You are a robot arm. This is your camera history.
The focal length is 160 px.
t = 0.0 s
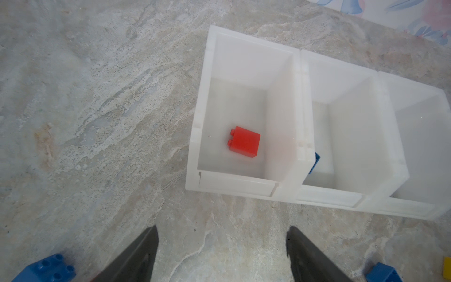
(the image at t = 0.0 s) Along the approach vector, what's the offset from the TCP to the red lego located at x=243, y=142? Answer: 14.1cm
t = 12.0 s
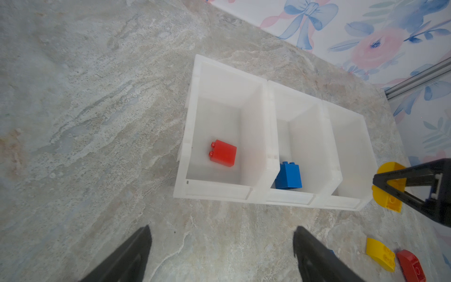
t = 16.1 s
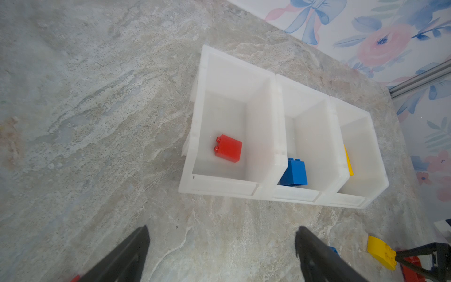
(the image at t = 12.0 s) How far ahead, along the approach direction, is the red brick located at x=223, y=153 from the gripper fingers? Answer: 16.5cm
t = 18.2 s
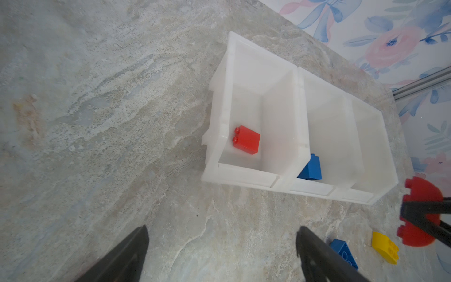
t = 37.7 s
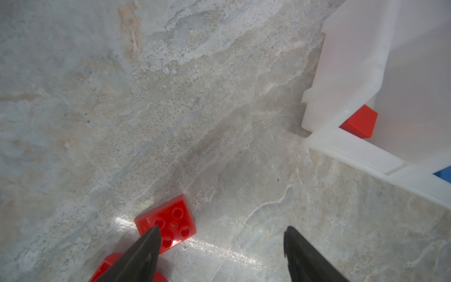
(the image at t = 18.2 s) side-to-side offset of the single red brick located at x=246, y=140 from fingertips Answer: right by 4.1cm
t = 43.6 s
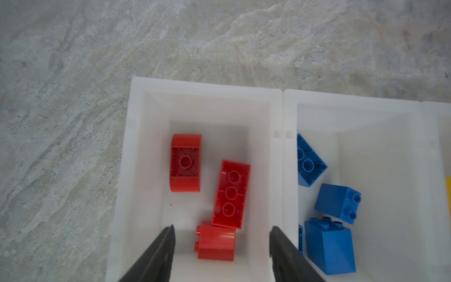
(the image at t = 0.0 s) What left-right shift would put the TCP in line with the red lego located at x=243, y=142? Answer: right by 3.3cm
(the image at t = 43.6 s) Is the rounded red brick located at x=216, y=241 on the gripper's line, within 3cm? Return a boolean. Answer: false
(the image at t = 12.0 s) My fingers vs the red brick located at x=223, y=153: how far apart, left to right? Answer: right by 0.5cm
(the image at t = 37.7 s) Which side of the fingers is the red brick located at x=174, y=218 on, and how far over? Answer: left by 3.9cm
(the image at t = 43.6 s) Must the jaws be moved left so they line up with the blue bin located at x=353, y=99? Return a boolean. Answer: false
